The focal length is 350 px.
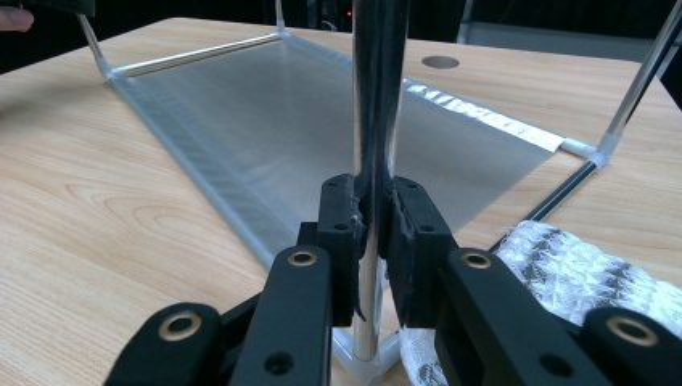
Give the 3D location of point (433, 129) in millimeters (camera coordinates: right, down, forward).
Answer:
(88, -60, 331)

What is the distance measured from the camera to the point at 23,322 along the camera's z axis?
18.7 centimetres

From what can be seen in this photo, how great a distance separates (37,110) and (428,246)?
0.49 metres

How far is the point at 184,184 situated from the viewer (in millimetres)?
277

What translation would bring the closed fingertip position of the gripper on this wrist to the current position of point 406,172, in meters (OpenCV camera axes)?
(0.044, -0.022, 0.167)

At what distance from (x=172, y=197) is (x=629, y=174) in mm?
354

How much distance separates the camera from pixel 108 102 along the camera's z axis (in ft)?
1.31

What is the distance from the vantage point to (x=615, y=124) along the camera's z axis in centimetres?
27.3

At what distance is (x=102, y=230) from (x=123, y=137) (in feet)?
0.44

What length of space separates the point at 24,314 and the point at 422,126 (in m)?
0.32

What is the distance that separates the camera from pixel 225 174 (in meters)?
0.28

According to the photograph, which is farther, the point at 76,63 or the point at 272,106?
the point at 76,63

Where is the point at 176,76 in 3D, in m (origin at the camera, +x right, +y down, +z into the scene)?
(-0.214, -0.152, 0.453)

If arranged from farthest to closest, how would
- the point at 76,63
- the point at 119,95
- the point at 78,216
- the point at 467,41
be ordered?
the point at 467,41
the point at 76,63
the point at 119,95
the point at 78,216

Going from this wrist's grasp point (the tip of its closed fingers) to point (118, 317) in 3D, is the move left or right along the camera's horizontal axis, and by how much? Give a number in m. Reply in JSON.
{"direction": "left", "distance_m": 0.129}

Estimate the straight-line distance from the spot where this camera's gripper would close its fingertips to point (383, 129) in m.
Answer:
0.04

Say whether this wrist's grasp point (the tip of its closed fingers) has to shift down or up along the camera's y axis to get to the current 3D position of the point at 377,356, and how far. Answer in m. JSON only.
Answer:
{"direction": "down", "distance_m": 0.068}

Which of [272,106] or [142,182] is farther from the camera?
[272,106]

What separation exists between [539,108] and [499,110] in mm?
43

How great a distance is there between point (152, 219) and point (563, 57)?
533 mm

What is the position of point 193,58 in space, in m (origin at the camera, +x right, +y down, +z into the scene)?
(-0.210, -0.192, 0.499)

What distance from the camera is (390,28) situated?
0.07 metres

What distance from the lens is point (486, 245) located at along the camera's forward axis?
21.9cm

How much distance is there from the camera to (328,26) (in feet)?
6.12

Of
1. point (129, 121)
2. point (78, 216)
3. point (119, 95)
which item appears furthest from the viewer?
point (119, 95)

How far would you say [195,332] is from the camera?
55 mm

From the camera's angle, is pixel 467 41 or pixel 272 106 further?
pixel 467 41
